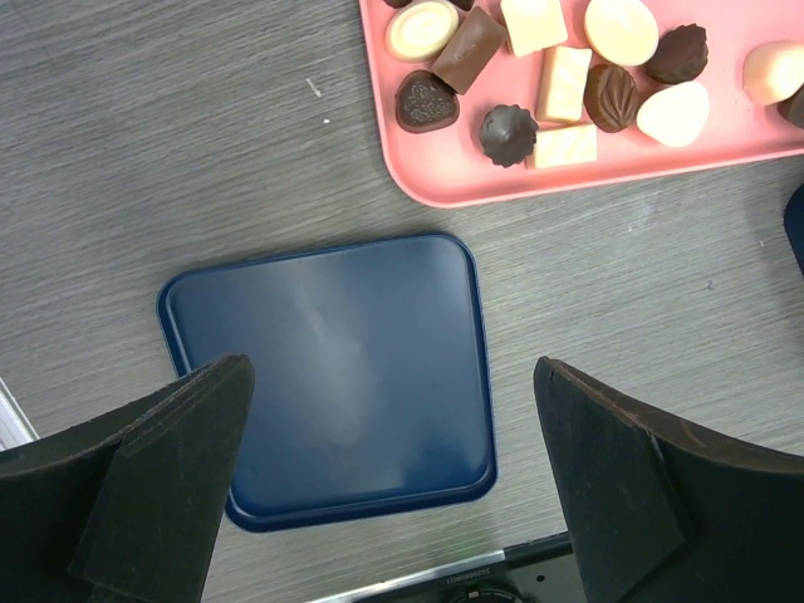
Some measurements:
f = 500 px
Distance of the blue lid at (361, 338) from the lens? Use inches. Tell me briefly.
The blue lid at (361, 338) sits 11.9 in from the camera.
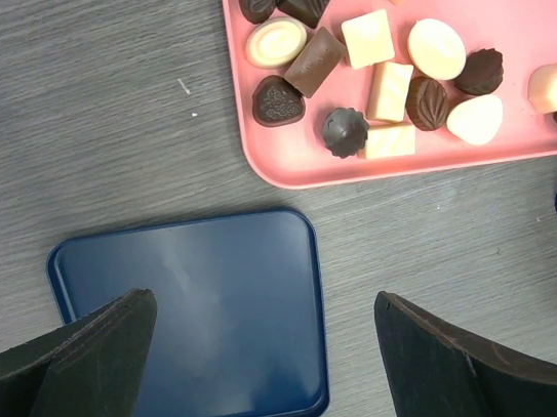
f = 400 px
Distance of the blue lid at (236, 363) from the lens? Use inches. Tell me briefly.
The blue lid at (236, 363) sits 12.6 in from the camera.
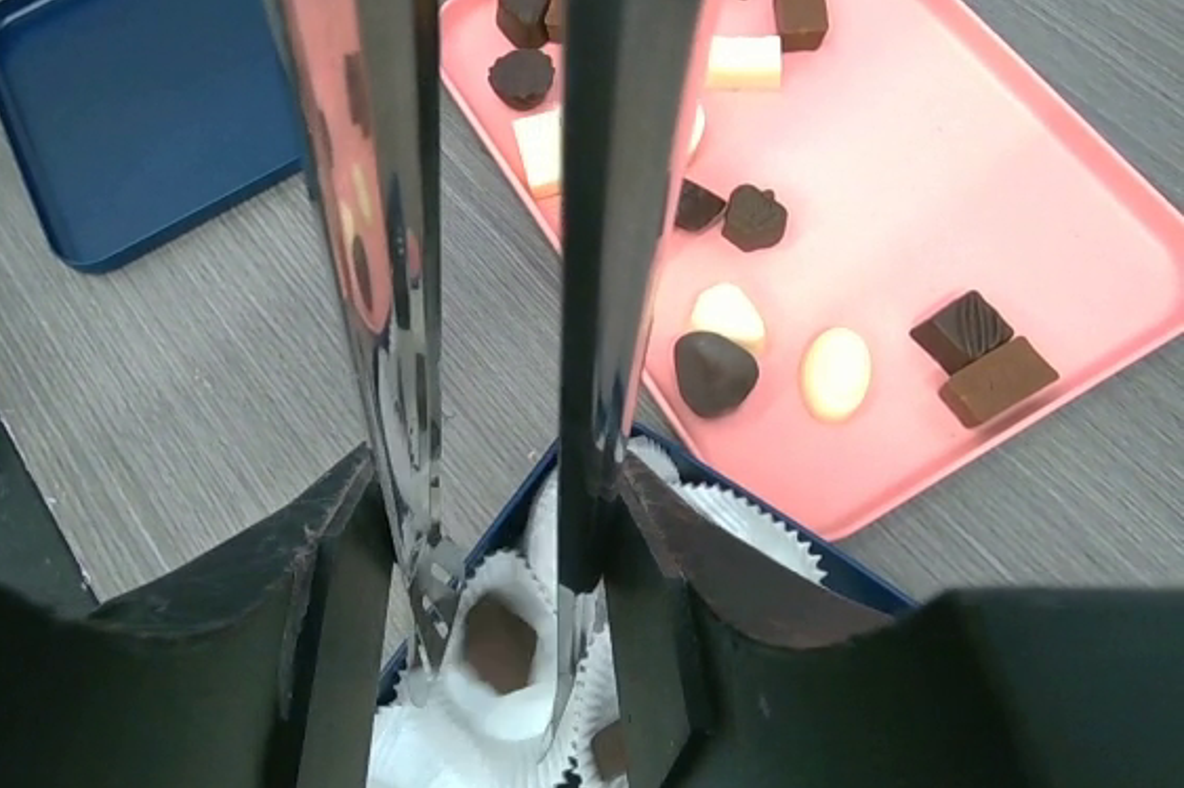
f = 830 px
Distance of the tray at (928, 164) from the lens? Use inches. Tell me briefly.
The tray at (928, 164) sits 14.0 in from the camera.
